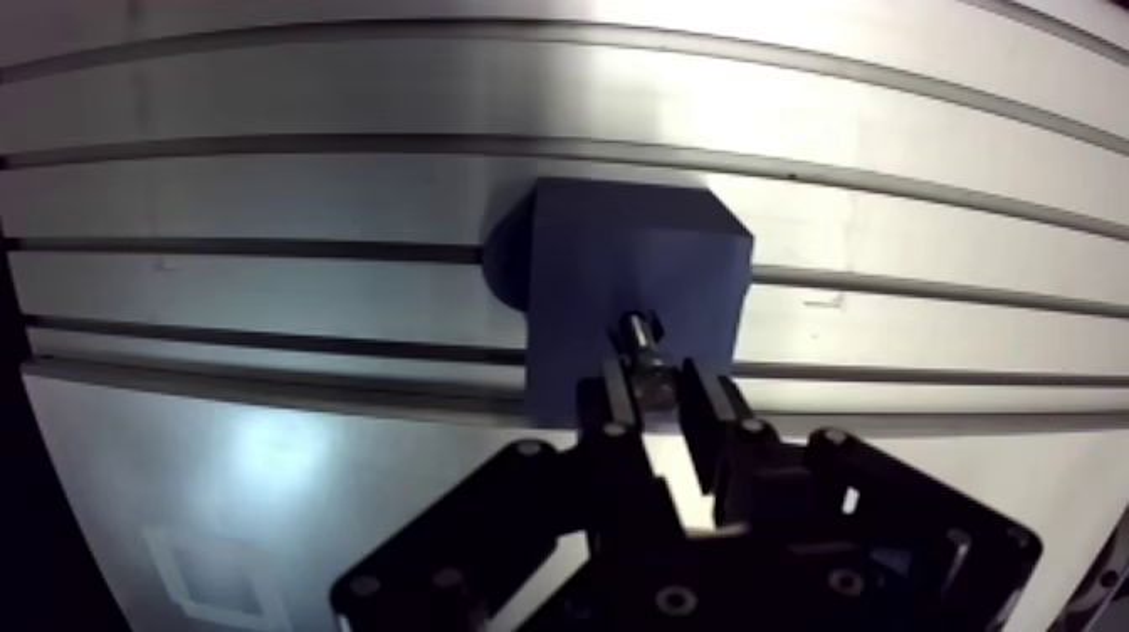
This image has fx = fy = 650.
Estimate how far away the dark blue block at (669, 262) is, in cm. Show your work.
Real size ≈ 8.2 cm
Opposite edges: (524, 313), (751, 235)
Size in pixels = √((751 - 524)² + (313 - 235)²) = 240 px
Depth = focal length × real size / size in pixels = 650 × 8.2 / 240 = 22.2 cm
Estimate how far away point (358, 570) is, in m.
0.094
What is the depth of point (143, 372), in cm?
31.6
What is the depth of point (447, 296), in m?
0.295
